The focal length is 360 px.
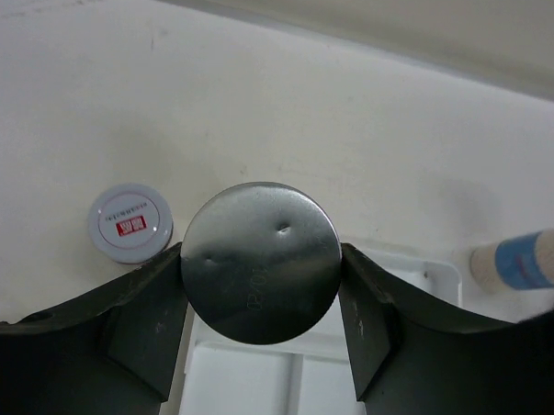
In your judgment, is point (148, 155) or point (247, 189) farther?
point (148, 155)

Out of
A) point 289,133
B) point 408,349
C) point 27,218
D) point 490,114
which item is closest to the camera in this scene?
point 408,349

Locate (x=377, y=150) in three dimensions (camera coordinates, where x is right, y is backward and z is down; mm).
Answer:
(127, -455, -73)

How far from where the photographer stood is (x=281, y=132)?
1.414 ft

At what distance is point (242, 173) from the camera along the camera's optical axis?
404 mm

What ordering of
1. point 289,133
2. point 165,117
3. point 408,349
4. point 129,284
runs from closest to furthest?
point 408,349 → point 129,284 → point 165,117 → point 289,133

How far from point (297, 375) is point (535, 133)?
1.609 feet

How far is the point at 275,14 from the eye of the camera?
49.3 centimetres

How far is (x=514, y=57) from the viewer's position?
0.524 meters

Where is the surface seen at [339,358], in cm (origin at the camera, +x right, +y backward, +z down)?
(6.3, -36.0, 15.3)

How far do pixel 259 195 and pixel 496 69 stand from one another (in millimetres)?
586

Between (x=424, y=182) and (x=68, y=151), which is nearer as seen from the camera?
(x=68, y=151)

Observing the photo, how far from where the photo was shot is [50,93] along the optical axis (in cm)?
38.2

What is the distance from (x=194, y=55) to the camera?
436 mm

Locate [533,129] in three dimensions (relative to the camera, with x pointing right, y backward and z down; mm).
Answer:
(382, -531, -116)

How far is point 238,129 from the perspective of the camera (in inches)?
16.51

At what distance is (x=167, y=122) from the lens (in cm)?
40.2

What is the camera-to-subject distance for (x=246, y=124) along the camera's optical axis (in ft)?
1.391

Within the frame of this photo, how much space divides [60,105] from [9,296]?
0.200 meters

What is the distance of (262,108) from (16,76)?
26.7 cm

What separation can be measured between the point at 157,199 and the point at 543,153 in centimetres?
54.6

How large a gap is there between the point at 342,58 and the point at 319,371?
15.48 inches

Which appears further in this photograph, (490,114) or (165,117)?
(490,114)
